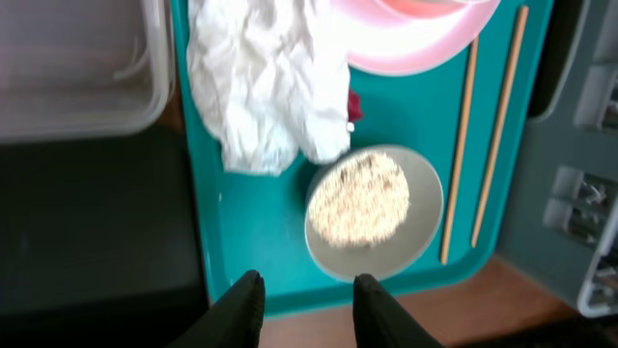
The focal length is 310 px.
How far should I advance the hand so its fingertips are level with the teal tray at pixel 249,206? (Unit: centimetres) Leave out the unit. 16.1
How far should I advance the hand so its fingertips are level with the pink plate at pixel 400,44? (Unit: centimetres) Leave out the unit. 20.0
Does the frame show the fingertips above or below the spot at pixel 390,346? above
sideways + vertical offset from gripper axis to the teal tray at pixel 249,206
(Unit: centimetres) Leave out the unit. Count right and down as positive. (-5.2, 7.2)
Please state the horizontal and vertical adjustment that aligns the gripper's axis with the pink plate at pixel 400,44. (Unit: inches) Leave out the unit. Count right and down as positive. (2.8, -2.2)
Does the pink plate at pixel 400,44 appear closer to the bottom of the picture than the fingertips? no
